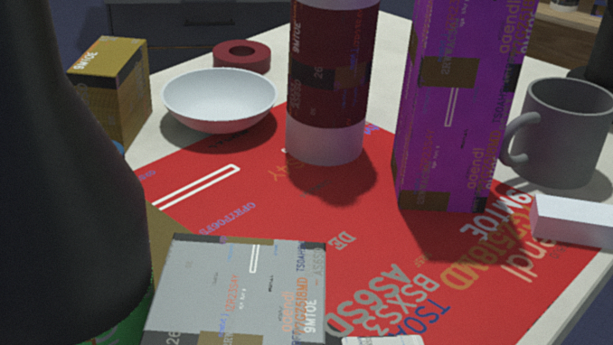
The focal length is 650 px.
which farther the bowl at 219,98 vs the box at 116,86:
The bowl.
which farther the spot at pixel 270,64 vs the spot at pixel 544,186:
The spot at pixel 270,64.
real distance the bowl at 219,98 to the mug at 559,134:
33.9 centimetres.
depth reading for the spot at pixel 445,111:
51.0 centimetres.
